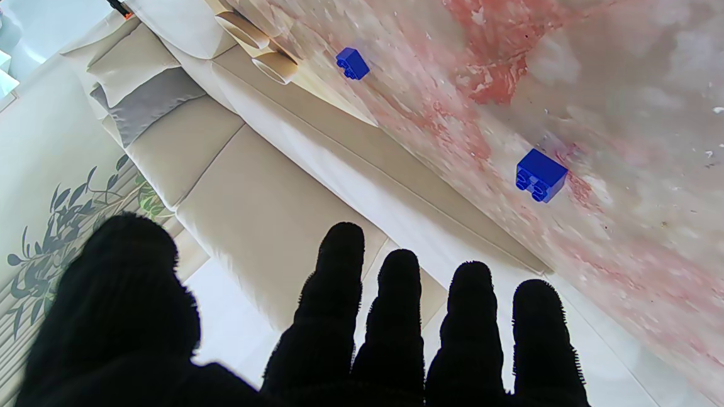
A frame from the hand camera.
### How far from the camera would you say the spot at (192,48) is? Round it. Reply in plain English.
It's about 0.76 m away.

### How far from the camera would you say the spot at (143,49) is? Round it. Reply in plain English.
It's about 0.81 m away.

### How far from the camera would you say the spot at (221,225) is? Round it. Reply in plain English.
It's about 0.64 m away.

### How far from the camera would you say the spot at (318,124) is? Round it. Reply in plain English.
It's about 0.62 m away.

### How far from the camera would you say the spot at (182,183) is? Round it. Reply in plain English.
It's about 0.68 m away.

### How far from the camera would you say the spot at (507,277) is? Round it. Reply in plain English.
It's about 0.46 m away.

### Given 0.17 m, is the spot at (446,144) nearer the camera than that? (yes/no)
No.

